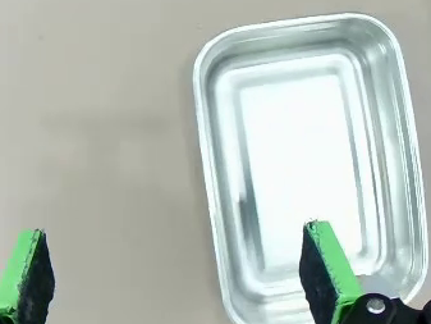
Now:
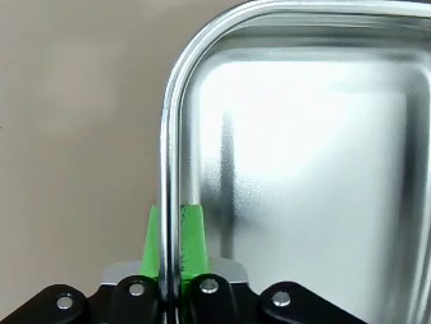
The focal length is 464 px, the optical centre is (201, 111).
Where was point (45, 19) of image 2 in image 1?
[154, 54]
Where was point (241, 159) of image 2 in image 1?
[253, 118]
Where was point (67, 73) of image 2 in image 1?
[165, 79]
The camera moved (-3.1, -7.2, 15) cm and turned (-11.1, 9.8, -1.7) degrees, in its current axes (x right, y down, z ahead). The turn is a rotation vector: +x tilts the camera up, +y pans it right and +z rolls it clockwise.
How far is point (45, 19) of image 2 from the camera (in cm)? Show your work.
Same point in image 1: (154, 54)
Lens distortion: too large to triangulate
Estimated depth ~ 15.1 cm
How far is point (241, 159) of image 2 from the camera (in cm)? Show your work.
Same point in image 1: (253, 118)
Lens distortion: small
Corrected for the turn = (253, 118) rotated by (11.1, -9.8, 1.7) degrees = (174, 28)
Parallax in y = 28 - 159 = -131 px
Pixels from centre = 28 - 111 = -83 px
Depth = (focal length * move down - pixels from centre * move ahead) / parallax = (464 * (-7.2) - (-83) * 15) / (-131) = (-3340.8 - (-1245)) / (-131) = -2095.8 / (-131) = 16.0 cm
